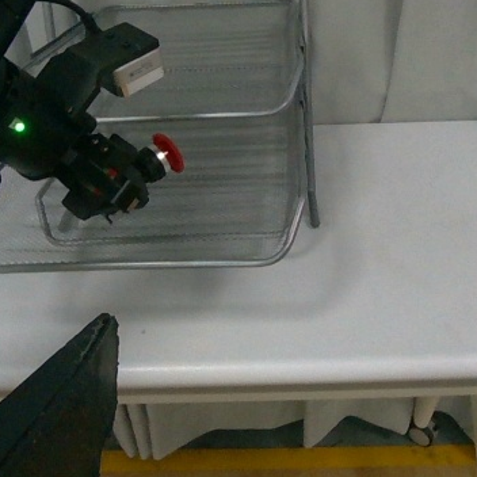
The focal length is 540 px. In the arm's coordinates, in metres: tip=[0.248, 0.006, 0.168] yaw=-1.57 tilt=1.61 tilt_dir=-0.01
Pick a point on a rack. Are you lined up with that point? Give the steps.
Rack: at (302, 65)
Where the gripper would land if it went straight down: below the picture
Error right in the picture ~ 0.018 m
Error up in the picture ~ 0.412 m
Picture right, in the arm's axes = (cos(yaw), sin(yaw)) = (cos(-1.57), sin(-1.57)) = (0.001, -1.000)
Picture up, in the arm's axes = (-sin(yaw), cos(yaw)) = (1.000, 0.001)
Move = error right * picture right + error up * picture up = 0.018 * (0.001, -1.000) + 0.412 * (1.000, 0.001) = (0.412, -0.018) m
Target = tip + move = (0.248, 0.006) + (0.412, -0.018) = (0.660, -0.012) m
Distance to move = sqrt(0.412**2 + (-0.018)**2) = 0.412 m
Lined up (within 0.02 m)? 0.412 >= 0.02, so no
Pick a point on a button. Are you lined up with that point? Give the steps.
Button: at (166, 152)
Where the gripper would land if it went straight down: below the picture
Error right in the picture ~ -0.092 m
Error up in the picture ~ 0.304 m
Picture right, in the arm's axes = (cos(yaw), sin(yaw)) = (cos(-1.57), sin(-1.57)) = (0.001, -1.000)
Picture up, in the arm's axes = (-sin(yaw), cos(yaw)) = (1.000, 0.001)
Move = error right * picture right + error up * picture up = -0.092 * (0.001, -1.000) + 0.304 * (1.000, 0.001) = (0.304, 0.092) m
Target = tip + move = (0.248, 0.006) + (0.304, 0.092) = (0.552, 0.098) m
Distance to move = sqrt(0.304**2 + 0.092**2) = 0.318 m
Lined up (within 0.02 m)? 0.318 >= 0.02, so no
